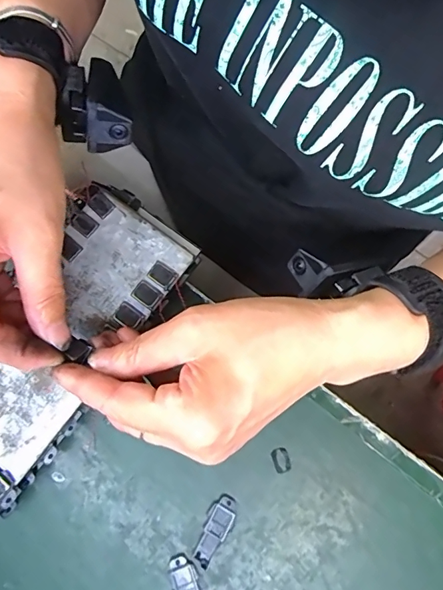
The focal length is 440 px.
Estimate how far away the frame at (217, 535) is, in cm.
27.2
